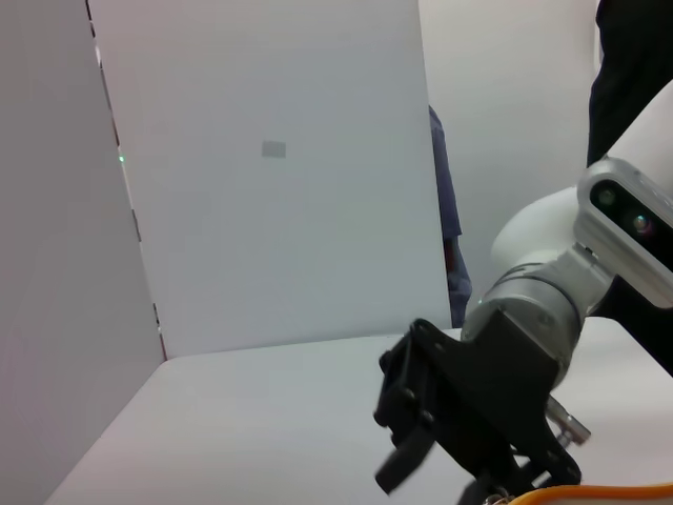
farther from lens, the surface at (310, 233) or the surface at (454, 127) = surface at (454, 127)
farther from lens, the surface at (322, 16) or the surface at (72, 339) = surface at (322, 16)
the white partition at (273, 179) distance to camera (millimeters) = 823
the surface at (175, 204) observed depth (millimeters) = 837
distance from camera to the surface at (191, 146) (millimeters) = 817
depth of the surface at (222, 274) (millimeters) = 859
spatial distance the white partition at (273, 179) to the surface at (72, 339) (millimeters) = 311
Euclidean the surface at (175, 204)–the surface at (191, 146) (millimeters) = 79
